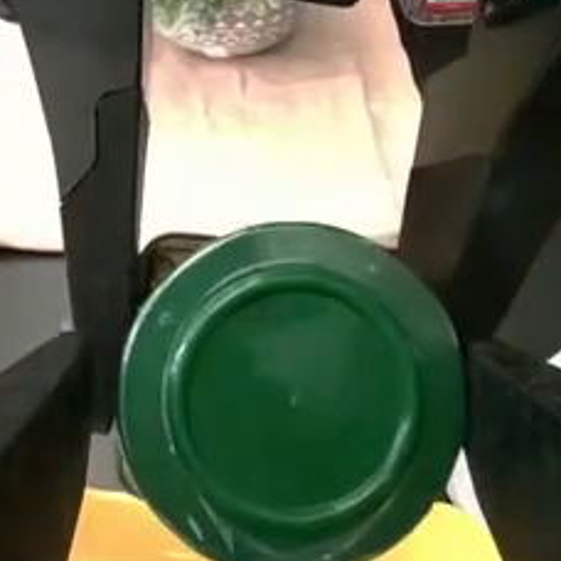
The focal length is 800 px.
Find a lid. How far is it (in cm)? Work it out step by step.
Pixel: (294, 389)
Opposite edges: (121, 401), (463, 401)
Size in pixels = 463 - 121 = 342 px
Physical size ≈ 4.3 cm
Depth = focal length * physical size / size in pixels = 800 * 4.3 / 342 = 10.1 cm
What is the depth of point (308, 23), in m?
0.469
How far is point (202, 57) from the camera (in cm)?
44.8
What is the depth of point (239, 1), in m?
0.391
